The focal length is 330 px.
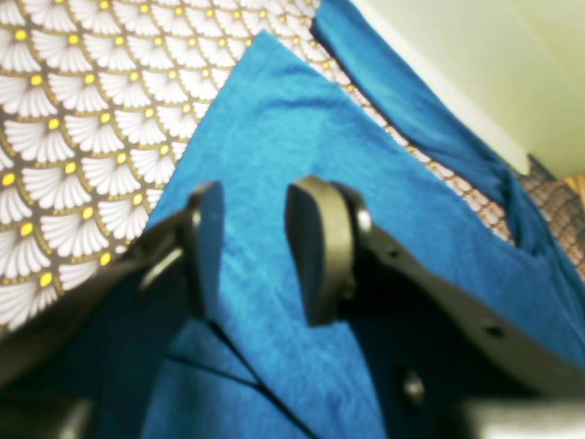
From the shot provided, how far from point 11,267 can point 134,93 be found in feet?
0.42

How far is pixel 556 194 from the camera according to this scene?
57.0 centimetres

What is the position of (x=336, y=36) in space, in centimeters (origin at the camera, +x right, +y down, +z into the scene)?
(4.5, -19.2, 35.4)

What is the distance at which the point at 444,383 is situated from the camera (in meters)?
0.06

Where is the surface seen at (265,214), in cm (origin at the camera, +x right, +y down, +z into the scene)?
(-1.9, -0.4, 23.5)

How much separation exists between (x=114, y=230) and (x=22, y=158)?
0.06 metres

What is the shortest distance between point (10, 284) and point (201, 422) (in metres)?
0.12

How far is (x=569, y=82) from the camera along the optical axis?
1.477 ft

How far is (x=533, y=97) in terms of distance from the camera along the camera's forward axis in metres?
0.47

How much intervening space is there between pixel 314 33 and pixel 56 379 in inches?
14.60

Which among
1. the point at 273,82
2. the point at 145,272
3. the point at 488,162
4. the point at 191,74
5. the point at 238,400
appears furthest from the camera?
the point at 488,162

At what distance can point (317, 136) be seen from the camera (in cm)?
29.0

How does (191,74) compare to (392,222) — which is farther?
(392,222)

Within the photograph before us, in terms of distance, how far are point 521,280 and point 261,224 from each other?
0.35 metres

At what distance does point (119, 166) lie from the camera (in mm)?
190

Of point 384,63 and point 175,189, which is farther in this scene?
point 384,63

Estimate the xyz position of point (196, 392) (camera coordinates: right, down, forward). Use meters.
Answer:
(-0.051, 0.092, 0.172)

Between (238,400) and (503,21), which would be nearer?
(238,400)

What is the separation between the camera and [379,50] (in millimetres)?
390

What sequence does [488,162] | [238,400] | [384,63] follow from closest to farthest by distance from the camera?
[238,400], [384,63], [488,162]

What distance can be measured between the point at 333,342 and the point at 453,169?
0.906 feet

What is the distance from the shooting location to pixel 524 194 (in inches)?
18.68

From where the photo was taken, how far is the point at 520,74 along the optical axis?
45.0 centimetres
